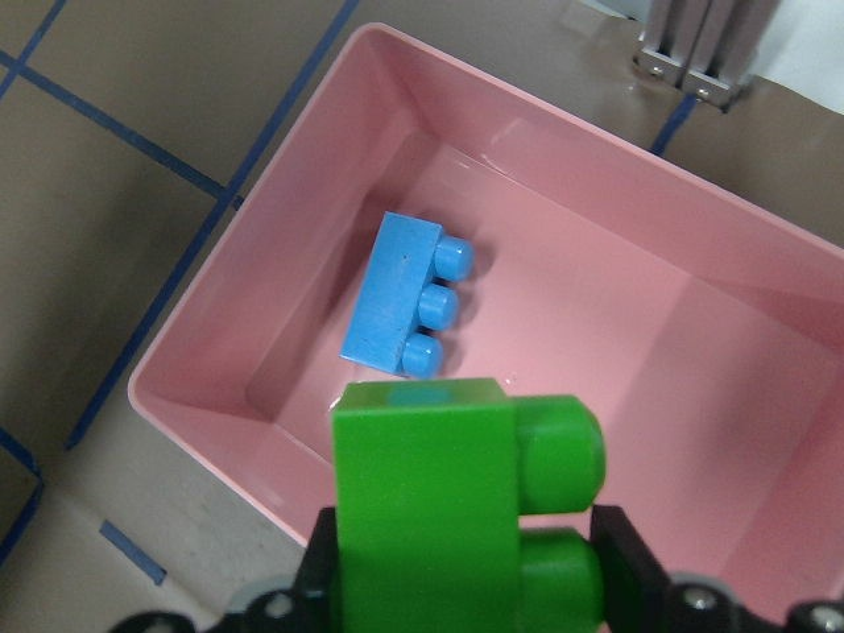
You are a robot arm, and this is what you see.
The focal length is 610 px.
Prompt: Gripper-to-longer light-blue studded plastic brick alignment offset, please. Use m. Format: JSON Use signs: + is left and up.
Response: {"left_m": 0.026, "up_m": 0.049}

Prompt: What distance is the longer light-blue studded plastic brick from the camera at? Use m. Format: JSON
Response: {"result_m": 0.368}

